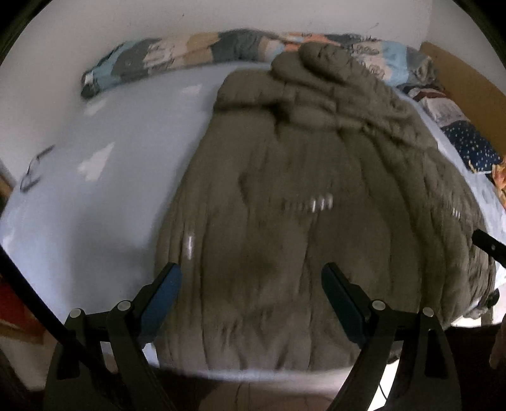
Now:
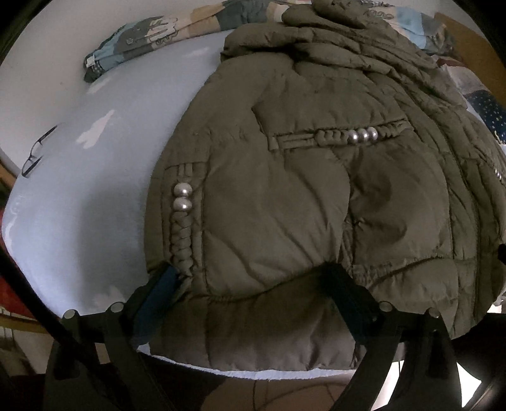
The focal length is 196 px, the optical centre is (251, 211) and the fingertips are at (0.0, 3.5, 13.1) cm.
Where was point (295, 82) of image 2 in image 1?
[274, 151]
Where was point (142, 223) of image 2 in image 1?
[151, 261]
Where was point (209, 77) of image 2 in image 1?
[205, 134]
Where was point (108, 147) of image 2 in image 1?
[112, 185]
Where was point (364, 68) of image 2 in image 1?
[337, 129]
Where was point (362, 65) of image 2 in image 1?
[335, 127]
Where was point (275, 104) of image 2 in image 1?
[256, 176]
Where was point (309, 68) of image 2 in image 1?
[289, 130]
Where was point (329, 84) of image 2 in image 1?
[303, 151]
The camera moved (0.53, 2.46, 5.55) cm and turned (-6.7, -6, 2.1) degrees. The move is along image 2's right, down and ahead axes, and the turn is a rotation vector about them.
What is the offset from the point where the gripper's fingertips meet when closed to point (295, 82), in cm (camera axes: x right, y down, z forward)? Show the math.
In image 1: (274, 151)
Lens distortion: too large to triangulate
Estimated depth ≈ 15.5 cm
Right of the camera ≈ 4.3 cm
Down from the camera ≈ -12.4 cm
From the fingertips = (right, down, depth) − fingertips = (4.3, -12.4, 15.5) − (0.0, 3.5, 13.1) = (4.3, -15.9, 2.4) cm
Is that point where the fingertips would close? no
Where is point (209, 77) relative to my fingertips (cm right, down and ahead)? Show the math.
In image 1: (205, 134)
Lens distortion: too large to triangulate
Estimated depth ≈ 17.9 cm
Right of the camera ≈ -4.6 cm
Down from the camera ≈ -15.0 cm
From the fingertips = (right, down, depth) − fingertips = (-4.6, -15.0, 17.9) − (0.0, 3.5, 13.1) = (-4.6, -18.5, 4.8) cm
Is that point where the fingertips would close? no
